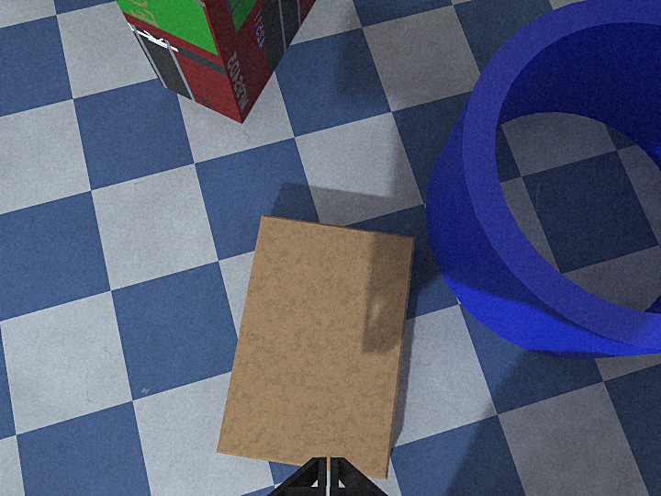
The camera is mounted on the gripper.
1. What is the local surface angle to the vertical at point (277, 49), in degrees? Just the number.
0
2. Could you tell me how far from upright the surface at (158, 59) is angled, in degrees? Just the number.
0
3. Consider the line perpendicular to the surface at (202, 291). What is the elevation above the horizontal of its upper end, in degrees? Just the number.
90
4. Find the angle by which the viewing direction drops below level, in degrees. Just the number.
76
